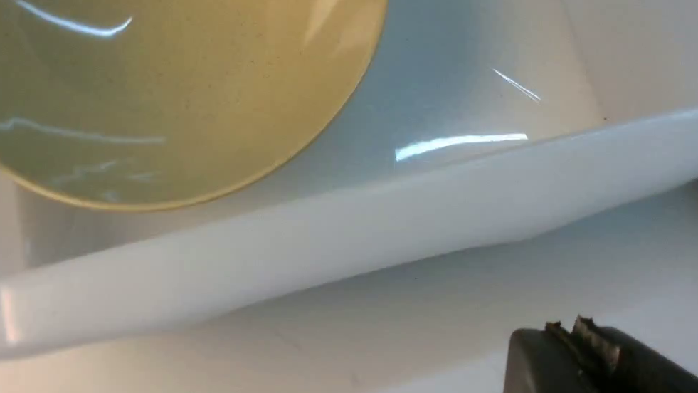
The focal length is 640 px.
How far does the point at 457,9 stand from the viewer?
1.307 feet

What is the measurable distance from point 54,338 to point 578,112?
0.304m

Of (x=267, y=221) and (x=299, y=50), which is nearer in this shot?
(x=267, y=221)

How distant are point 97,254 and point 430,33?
0.832 ft

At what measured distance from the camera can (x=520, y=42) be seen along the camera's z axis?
0.393m

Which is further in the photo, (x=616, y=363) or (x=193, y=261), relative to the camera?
(x=193, y=261)

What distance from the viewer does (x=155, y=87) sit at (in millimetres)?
356

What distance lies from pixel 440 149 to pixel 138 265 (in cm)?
21.1

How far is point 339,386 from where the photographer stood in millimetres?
342

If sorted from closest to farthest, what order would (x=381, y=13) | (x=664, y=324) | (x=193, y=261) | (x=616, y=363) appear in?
(x=616, y=363) < (x=193, y=261) < (x=381, y=13) < (x=664, y=324)

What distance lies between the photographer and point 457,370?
13.60 inches

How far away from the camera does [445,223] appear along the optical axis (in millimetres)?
218

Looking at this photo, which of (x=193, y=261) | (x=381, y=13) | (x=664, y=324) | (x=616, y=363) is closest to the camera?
(x=616, y=363)

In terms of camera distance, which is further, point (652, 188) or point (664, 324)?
point (664, 324)

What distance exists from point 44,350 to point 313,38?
0.205 metres

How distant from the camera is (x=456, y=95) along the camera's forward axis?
1.257 feet

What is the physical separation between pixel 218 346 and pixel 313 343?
5.2cm

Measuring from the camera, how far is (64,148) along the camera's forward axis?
0.295 metres

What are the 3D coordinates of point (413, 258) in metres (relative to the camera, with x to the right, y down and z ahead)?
(0.022, 0.022, 0.223)

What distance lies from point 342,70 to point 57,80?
0.147 metres

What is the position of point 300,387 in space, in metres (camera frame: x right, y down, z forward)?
(-0.026, 0.103, 0.341)

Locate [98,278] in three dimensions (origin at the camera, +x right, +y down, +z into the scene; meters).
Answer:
(-0.083, 0.027, 0.209)

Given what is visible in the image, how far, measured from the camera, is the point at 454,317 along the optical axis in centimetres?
35.2
